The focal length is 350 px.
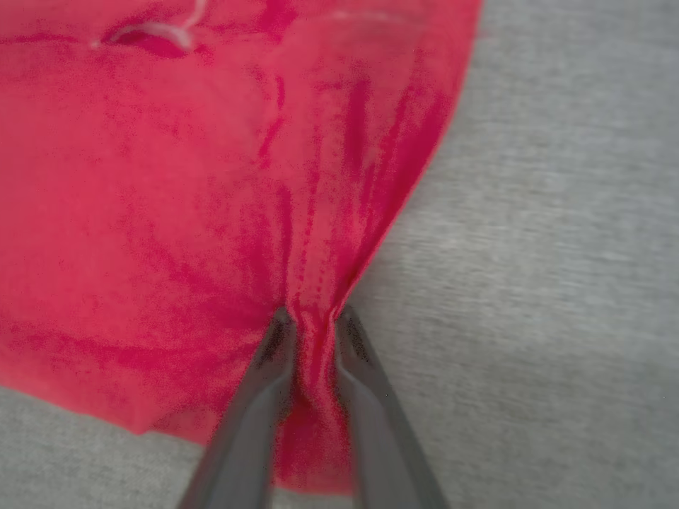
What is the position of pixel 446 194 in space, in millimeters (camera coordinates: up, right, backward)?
(15, 27, -91)

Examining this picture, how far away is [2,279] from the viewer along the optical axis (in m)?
0.096

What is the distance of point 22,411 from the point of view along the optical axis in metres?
0.102

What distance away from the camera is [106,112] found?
92mm

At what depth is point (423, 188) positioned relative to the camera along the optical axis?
9.1cm

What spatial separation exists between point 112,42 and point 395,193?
0.090m

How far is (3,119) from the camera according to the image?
94 millimetres

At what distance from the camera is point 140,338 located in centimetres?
9.4

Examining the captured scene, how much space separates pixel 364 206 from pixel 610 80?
6.8 cm

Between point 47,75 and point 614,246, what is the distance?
16.0 cm

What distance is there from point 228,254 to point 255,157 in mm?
27

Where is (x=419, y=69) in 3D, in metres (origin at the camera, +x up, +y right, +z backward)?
(0.046, 0.020, -0.087)

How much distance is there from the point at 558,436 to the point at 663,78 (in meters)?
0.092

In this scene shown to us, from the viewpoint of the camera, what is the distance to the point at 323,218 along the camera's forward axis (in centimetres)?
8.9

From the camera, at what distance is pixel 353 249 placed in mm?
89

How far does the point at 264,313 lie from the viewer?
0.092 meters

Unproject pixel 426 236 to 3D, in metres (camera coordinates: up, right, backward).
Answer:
(0.005, 0.022, -0.091)

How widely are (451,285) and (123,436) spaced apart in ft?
0.343
